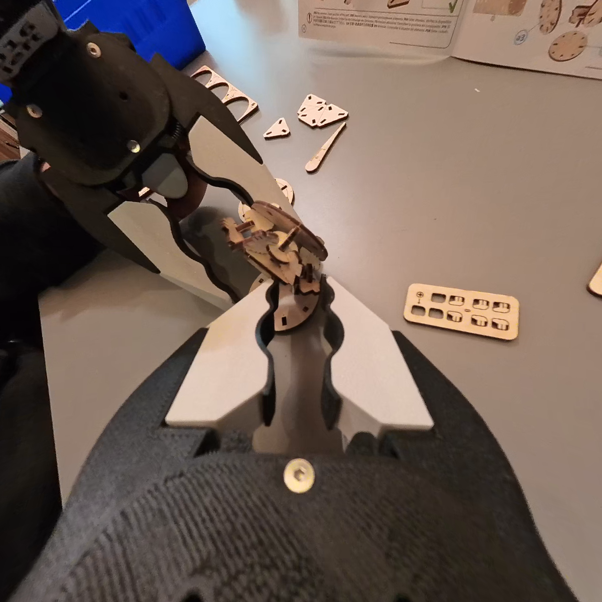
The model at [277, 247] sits 0.121 m from the camera.
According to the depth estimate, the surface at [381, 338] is 0.090 m from the camera.
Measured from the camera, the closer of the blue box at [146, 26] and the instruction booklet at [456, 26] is the instruction booklet.
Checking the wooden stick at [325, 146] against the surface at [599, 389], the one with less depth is the surface at [599, 389].
